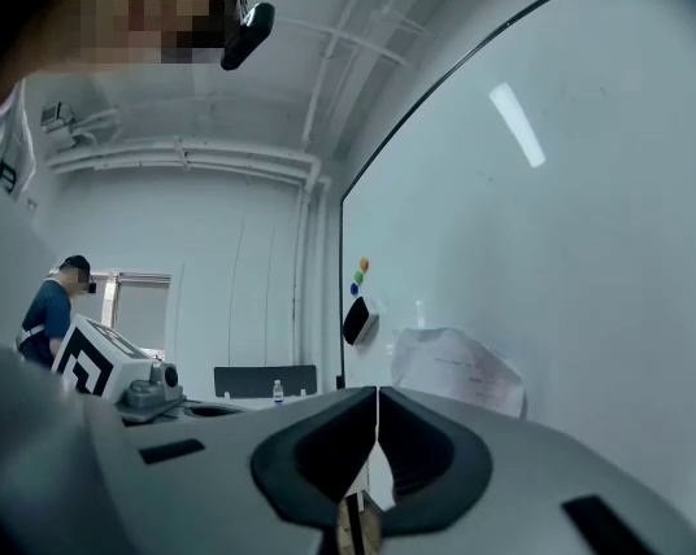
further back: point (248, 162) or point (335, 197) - point (335, 197)
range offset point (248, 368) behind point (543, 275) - 4 feet
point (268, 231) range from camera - 6 feet
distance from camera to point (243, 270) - 5 feet
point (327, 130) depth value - 6 feet
